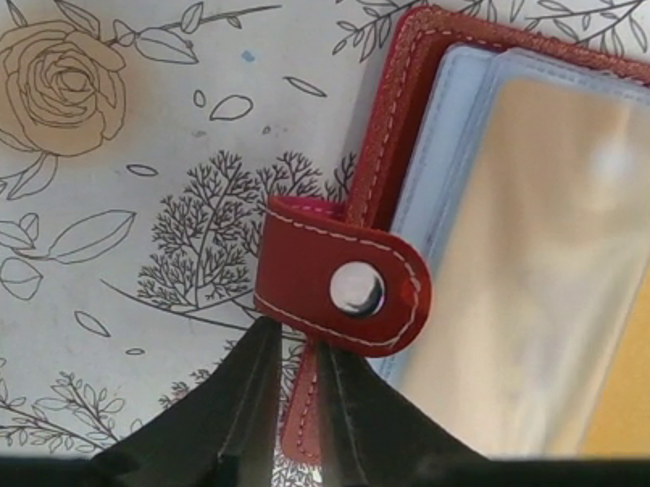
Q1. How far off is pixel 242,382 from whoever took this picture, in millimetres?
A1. 103 millimetres, roughly.

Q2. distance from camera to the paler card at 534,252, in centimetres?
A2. Around 13.7 centimetres.

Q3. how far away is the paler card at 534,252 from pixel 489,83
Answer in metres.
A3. That's roughly 0.035 metres.

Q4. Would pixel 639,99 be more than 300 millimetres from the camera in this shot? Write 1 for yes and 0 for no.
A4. 0

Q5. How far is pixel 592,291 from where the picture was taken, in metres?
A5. It's 0.141 metres away.

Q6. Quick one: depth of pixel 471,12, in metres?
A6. That's 0.131 metres.

